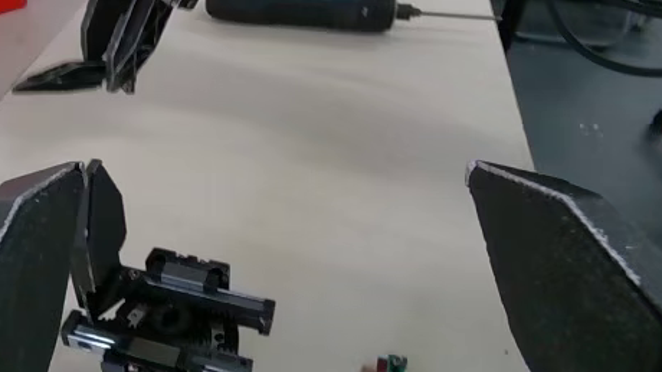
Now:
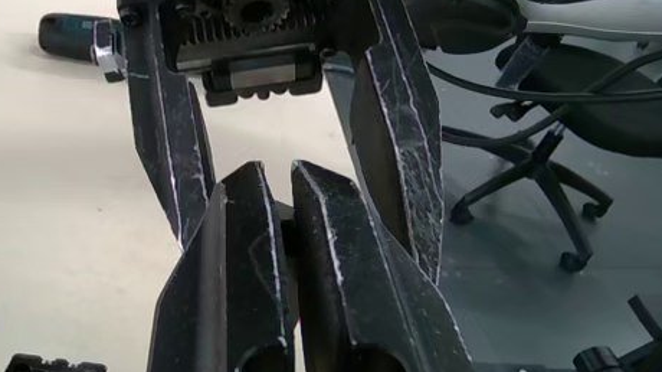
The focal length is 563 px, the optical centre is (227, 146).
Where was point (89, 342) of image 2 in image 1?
[233, 265]
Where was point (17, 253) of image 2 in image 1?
[177, 186]
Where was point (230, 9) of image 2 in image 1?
moved
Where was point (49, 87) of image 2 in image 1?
[214, 47]
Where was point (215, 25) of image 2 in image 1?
moved
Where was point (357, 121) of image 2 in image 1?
moved
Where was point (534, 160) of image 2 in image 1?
out of view
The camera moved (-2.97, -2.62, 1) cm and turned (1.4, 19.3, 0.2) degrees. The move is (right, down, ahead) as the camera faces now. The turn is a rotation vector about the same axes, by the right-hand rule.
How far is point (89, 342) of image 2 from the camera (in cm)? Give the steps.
Same point in image 1: (233, 265)
Lens distortion: small
Without the rotation = (233, 265) rotated by (-1.4, -19.3, -0.2) degrees = (36, 287)
Shift in y = 287 - 342 = -55 px
Pixels from centre = 287 - 146 = 141 px
Depth = (focal length × move down - pixels from centre × move ahead) / shift = (563 × (-2.62) - 141 × 1) / (-55) = (-1475.06 - 141) / (-55) = -1616.06 / (-55) = 29.4 cm
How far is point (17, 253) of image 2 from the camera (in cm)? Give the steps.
Same point in image 1: (177, 186)
Lens distortion: small
Without the rotation = (177, 186) rotated by (-1.4, -19.3, -0.2) degrees = (-28, 205)
Shift in y = 205 - 253 = -48 px
Pixels from centre = 205 - 146 = 59 px
Depth = (focal length × move down - pixels from centre × move ahead) / shift = (563 × (-2.62) - 59 × 1) / (-48) = (-1475.06 - 59) / (-48) = -1534.06 / (-48) = 32.0 cm
